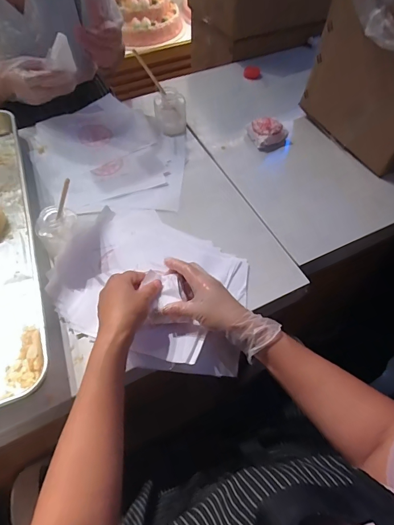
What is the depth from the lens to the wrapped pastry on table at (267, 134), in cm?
73.8
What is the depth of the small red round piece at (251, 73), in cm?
89.7
